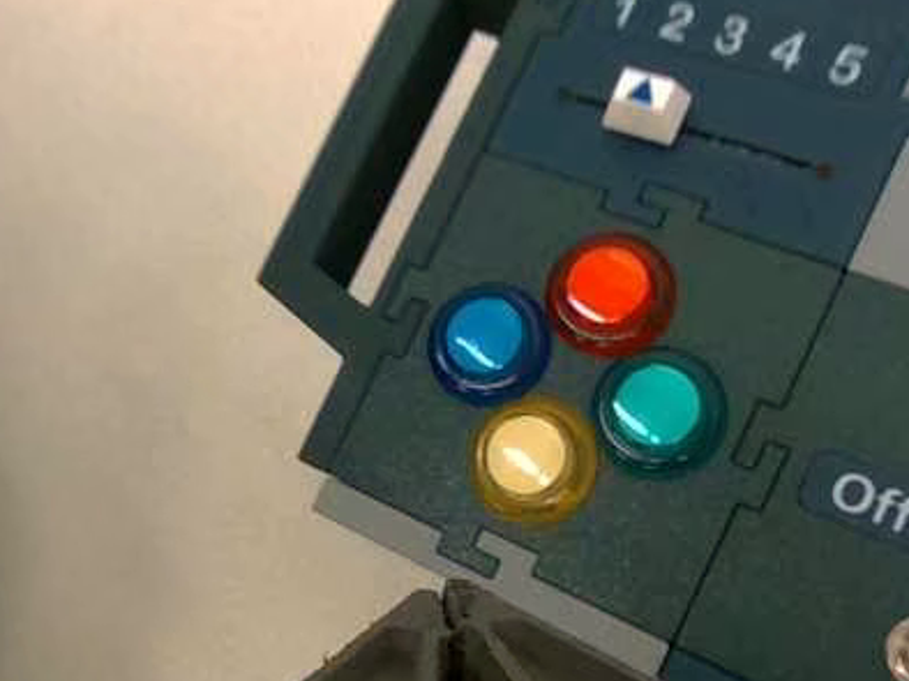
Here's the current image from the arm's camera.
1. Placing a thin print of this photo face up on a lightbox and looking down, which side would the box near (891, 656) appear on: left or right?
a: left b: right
b
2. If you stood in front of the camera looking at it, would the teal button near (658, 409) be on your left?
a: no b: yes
b
